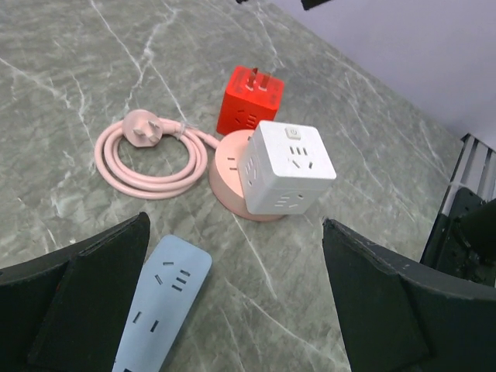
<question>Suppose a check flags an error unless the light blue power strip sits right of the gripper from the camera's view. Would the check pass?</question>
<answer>No.</answer>
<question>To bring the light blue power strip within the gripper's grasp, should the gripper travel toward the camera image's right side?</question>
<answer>No.</answer>
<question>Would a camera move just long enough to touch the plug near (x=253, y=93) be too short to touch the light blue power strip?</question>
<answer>No.</answer>
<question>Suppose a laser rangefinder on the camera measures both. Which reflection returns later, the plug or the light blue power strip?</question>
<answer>The plug.</answer>
